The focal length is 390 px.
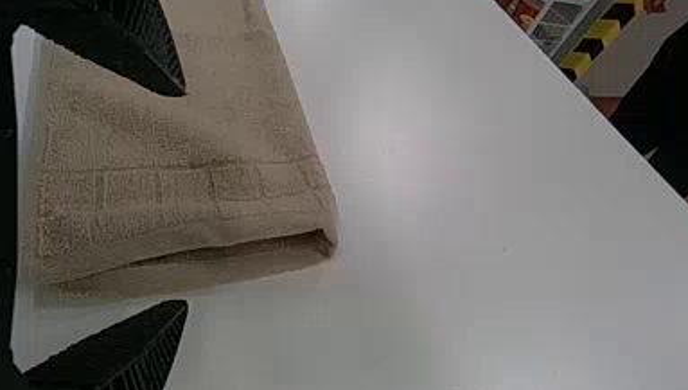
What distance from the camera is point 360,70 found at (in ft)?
1.226

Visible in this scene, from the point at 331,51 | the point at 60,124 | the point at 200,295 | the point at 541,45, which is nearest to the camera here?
the point at 200,295

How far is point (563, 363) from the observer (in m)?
0.246

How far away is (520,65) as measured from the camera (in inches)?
18.97

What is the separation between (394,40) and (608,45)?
2145mm

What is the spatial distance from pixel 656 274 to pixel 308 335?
30.4cm

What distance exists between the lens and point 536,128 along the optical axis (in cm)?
40.5

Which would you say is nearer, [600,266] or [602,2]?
[600,266]

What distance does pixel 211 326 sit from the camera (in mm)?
198

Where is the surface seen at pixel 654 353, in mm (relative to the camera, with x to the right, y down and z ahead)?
(220, 112, 273)

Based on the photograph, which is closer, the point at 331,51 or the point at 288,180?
the point at 288,180

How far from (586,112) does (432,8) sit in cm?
23.2

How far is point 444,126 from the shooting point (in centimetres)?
36.0

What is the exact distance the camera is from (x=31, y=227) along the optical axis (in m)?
0.197

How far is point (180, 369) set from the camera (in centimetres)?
18.3

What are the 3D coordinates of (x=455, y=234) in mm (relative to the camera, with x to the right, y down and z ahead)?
(81, 29, 285)

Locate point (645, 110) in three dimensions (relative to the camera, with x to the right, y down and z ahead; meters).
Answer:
(0.823, -0.231, 1.056)

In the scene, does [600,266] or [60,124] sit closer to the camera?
[60,124]

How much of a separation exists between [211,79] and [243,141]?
2.55 inches

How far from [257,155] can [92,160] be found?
9.6 cm

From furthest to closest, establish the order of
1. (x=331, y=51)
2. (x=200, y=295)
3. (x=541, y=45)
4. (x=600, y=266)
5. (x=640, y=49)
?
(x=640, y=49), (x=541, y=45), (x=331, y=51), (x=600, y=266), (x=200, y=295)

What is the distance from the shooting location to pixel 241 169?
0.250 meters

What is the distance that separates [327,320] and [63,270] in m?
0.136
